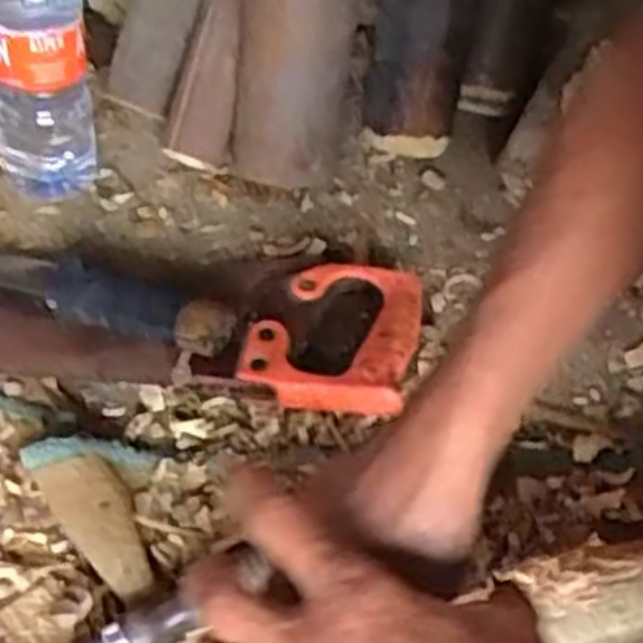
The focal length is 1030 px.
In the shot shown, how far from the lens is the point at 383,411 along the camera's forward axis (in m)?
0.649

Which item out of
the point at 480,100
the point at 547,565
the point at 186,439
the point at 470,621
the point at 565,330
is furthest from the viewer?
the point at 480,100

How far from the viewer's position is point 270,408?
65.7cm

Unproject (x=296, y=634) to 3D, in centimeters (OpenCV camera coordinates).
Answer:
(-0.9, 11.5, 37.9)

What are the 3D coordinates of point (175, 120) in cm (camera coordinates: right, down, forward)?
(-11.2, -15.3, 78.5)

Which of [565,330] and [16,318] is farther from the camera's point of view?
[16,318]

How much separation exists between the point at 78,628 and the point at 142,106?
1.380 feet

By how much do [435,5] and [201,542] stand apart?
417mm

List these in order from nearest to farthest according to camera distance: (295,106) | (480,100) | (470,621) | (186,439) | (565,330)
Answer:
1. (470,621)
2. (565,330)
3. (186,439)
4. (295,106)
5. (480,100)

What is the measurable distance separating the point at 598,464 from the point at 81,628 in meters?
0.325

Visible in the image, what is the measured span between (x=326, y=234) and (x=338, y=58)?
0.127m

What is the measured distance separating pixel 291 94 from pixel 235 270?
12.7 cm

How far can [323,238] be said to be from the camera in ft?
2.480

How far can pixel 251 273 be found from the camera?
71.7 cm

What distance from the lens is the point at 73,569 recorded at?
1.908 feet

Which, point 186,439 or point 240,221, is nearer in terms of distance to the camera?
point 186,439

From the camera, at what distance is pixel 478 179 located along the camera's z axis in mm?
808

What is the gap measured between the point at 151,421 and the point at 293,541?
0.277 metres

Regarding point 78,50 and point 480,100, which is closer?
point 78,50

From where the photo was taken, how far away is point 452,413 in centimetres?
41.4

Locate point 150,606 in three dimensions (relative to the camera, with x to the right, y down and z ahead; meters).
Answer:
(-0.091, 0.151, 0.548)

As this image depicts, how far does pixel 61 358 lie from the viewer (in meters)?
0.667

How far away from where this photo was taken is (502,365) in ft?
1.378
